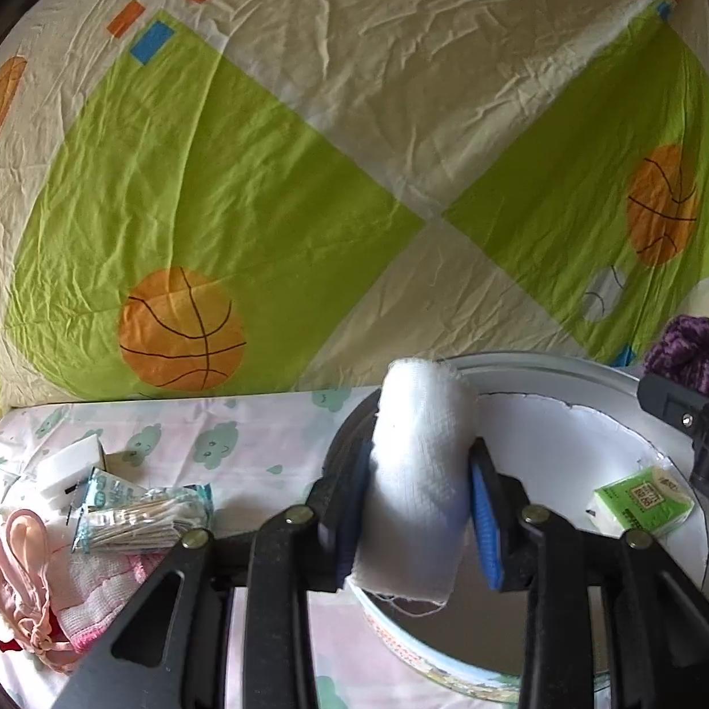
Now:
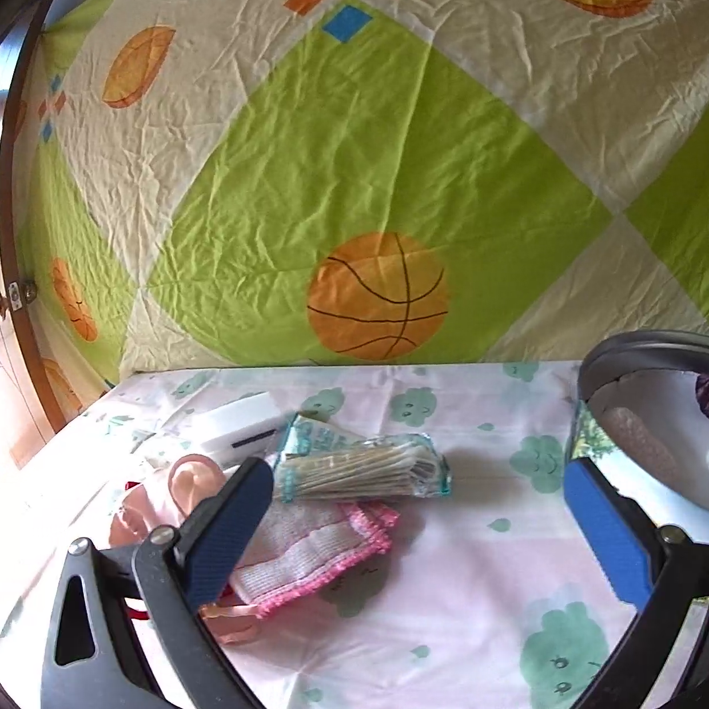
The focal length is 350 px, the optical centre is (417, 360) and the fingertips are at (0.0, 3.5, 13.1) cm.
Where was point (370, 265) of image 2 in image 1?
[163, 303]
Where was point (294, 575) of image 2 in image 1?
[93, 619]
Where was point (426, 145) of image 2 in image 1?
[205, 169]
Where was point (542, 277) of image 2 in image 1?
[343, 297]
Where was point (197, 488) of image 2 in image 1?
[29, 539]
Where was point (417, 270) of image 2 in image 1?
[205, 304]
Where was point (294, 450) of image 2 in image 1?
[93, 502]
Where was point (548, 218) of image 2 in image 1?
[338, 233]
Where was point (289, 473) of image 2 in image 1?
[86, 526]
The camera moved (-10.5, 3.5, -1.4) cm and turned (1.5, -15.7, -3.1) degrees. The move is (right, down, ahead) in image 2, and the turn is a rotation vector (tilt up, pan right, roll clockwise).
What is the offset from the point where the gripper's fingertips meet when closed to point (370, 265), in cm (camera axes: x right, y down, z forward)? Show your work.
Same point in image 1: (163, 303)
Lens distortion: too large to triangulate
Depth ≈ 32.1 cm
Right of the camera ≈ -4.4 cm
Down from the camera ≈ -9.0 cm
From the fingertips = (right, down, depth) − fingertips = (-4.4, -9.0, 32.1) − (0.0, 3.5, 13.1) = (-4.4, -12.5, 19.0) cm
Would closing now pinch that exact spot? no
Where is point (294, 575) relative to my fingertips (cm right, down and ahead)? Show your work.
Same point in image 1: (93, 619)
Lens distortion: too large to triangulate
Depth ≈ 15.0 cm
Right of the camera ≈ -6.4 cm
Down from the camera ≈ 11.3 cm
From the fingertips = (right, down, depth) − fingertips = (-6.4, 11.3, 15.0) − (0.0, 3.5, 13.1) = (-6.4, 7.8, 1.9) cm
Would closing now pinch that exact spot? no
